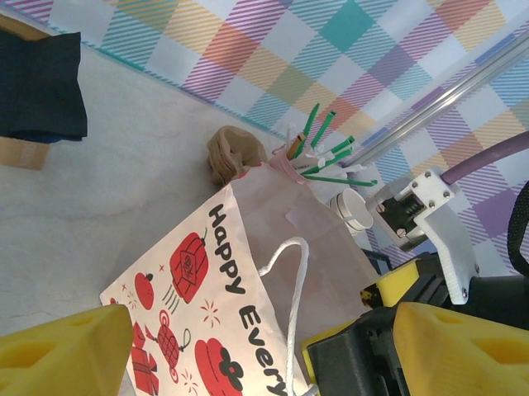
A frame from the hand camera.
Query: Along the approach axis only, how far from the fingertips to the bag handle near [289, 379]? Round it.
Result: approx. 6 cm
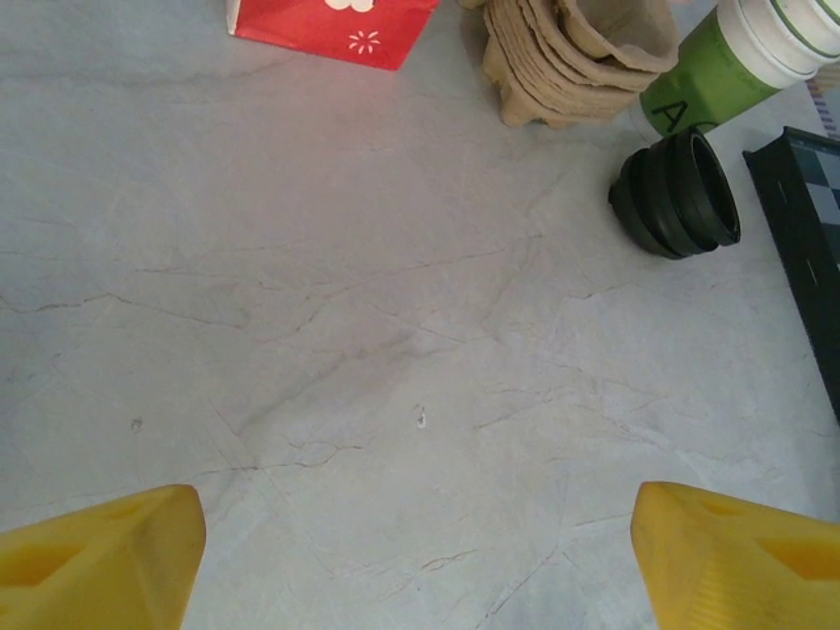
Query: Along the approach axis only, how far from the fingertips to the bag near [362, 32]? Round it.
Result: approx. 29 cm
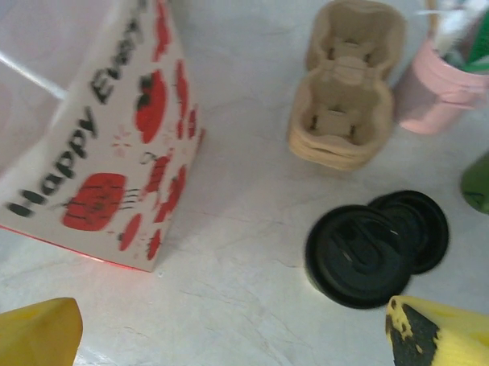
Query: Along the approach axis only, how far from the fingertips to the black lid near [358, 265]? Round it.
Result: approx. 14 cm
